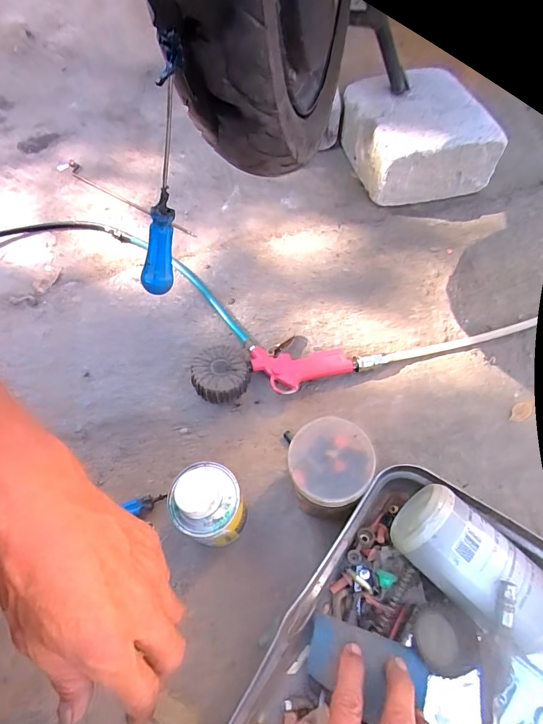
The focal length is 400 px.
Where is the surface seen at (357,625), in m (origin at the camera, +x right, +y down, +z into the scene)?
(0.077, 0.235, 0.354)

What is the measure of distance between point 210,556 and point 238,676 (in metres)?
0.105

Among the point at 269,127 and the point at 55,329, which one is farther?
the point at 55,329

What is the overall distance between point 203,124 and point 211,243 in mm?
346

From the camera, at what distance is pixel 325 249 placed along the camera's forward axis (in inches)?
24.36

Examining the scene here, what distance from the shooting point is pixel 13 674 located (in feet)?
1.202

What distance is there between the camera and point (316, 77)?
39.8cm

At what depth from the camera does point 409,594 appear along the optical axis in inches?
14.43

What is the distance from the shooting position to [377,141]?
2.010ft

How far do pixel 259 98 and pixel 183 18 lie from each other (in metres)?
0.060

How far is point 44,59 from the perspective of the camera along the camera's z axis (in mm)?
924

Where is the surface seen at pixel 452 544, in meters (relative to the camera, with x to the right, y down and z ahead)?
(0.146, 0.147, 0.319)

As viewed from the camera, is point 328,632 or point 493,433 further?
point 493,433

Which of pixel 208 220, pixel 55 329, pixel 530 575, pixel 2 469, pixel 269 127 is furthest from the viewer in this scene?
pixel 208 220

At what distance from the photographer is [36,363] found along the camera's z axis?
0.524 m

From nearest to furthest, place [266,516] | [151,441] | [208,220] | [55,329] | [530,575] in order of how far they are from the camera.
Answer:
[530,575] < [266,516] < [151,441] < [55,329] < [208,220]

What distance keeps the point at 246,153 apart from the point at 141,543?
0.976 feet

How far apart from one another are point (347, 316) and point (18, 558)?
0.455m

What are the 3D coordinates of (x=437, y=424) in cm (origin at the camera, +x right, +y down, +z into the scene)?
(20.0, 7.6, 47.8)

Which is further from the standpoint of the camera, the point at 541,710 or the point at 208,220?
the point at 208,220

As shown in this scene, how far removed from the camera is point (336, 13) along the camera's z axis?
41.8cm

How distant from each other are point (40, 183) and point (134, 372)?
454 mm

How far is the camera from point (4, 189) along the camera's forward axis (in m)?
0.713
